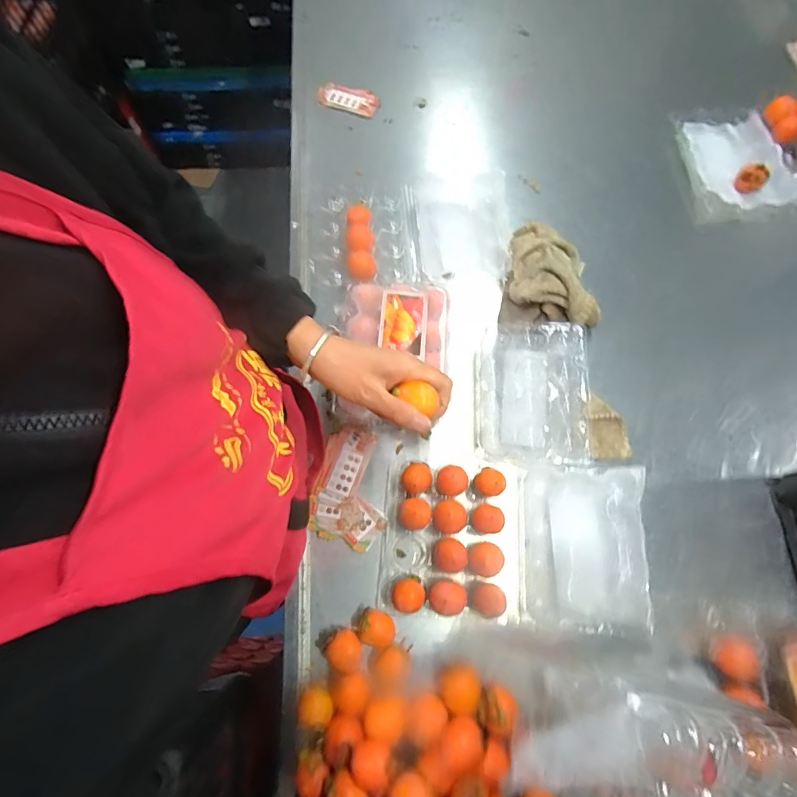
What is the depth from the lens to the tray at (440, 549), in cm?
56.9
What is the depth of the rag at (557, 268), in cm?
66.8
